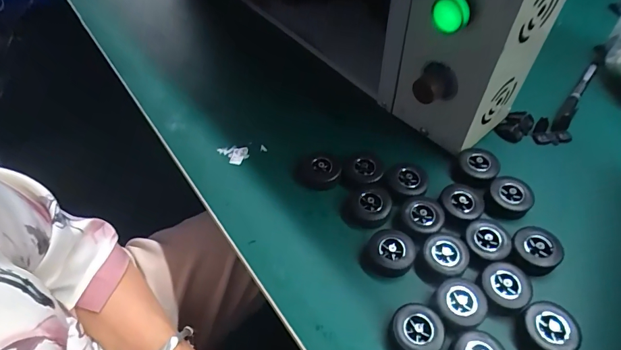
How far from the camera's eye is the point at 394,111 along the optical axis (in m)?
0.414

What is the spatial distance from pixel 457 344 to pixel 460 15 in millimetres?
239

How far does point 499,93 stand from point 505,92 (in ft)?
0.045

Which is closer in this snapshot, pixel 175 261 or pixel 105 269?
pixel 105 269

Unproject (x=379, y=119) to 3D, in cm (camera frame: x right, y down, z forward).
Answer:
(8.0, -6.5, 45.0)

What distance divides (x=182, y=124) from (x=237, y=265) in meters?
0.187

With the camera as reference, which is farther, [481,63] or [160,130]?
[160,130]

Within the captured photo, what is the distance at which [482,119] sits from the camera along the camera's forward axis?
0.361 metres

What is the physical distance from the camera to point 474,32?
0.302m

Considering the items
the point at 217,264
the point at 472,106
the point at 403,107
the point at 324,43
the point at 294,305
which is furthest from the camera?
the point at 324,43

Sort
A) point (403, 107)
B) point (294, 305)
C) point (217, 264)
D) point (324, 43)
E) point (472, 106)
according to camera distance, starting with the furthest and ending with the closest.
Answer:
1. point (324, 43)
2. point (217, 264)
3. point (403, 107)
4. point (472, 106)
5. point (294, 305)

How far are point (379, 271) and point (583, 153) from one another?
0.834 feet

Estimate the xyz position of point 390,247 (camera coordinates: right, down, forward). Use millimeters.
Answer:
(65, 59, 313)

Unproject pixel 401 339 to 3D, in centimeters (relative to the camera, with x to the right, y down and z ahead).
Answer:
(6.5, 11.8, 27.6)

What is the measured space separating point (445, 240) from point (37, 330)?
0.999 feet

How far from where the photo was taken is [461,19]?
0.949 ft

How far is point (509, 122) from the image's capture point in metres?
0.401

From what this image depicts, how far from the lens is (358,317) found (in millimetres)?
296

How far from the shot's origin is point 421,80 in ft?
1.118

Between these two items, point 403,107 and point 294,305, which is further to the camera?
point 403,107

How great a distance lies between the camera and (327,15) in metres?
0.462

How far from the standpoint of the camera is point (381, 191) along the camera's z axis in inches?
13.60

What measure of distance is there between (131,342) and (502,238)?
1.130 ft
